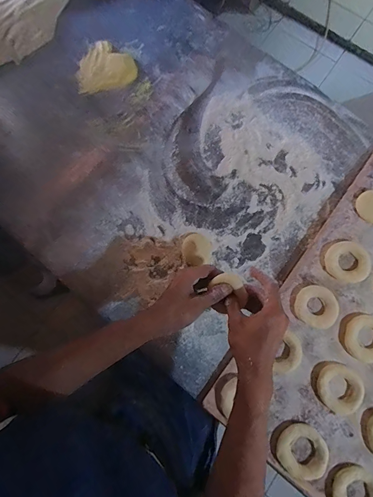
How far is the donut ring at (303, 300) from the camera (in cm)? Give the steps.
Edge pixels: (292, 307), (339, 307)
Physical span: about 8.2 cm
Apparent span = 339 - 292 = 47 px
Focal length: about 320 px
Distance = focal length * physical span / apparent span = 320 * 8.2 / 47 = 55.8 cm
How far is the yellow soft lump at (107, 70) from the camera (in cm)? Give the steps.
Edge pixels: (76, 74), (138, 74)
Physical span: about 12.9 cm
Apparent span = 138 - 76 = 62 px
Distance = focal length * physical span / apparent span = 320 * 12.9 / 62 = 66.6 cm
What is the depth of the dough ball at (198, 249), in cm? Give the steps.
Edge pixels: (195, 232), (195, 266)
Physical span: about 6.3 cm
Apparent span = 266 - 232 = 34 px
Distance = focal length * physical span / apparent span = 320 * 6.3 / 34 = 59.3 cm
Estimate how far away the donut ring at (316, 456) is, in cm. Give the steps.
Edge pixels: (302, 422), (302, 480)
Physical span: about 9.1 cm
Apparent span = 480 - 422 = 58 px
Distance = focal length * physical span / apparent span = 320 * 9.1 / 58 = 50.2 cm
